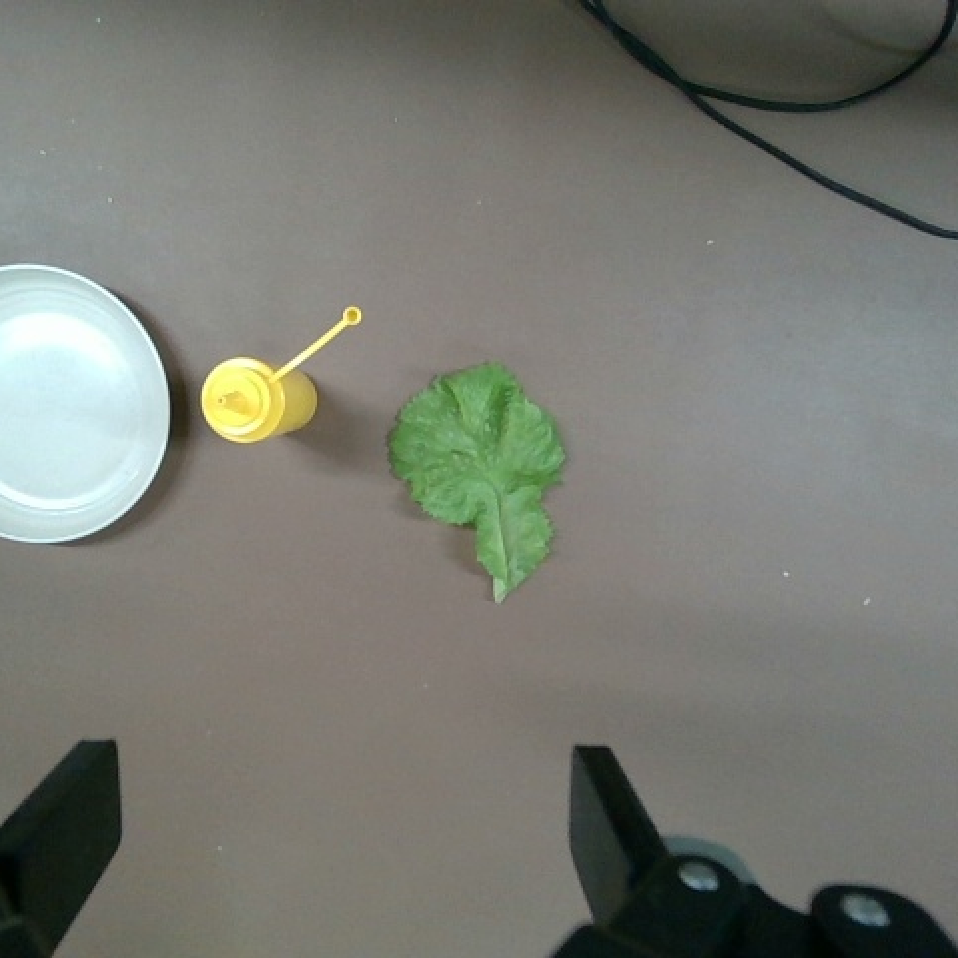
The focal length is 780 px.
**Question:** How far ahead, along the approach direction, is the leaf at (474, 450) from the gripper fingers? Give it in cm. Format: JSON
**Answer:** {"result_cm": 39.3}

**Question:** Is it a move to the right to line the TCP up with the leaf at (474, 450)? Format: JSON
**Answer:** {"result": true}

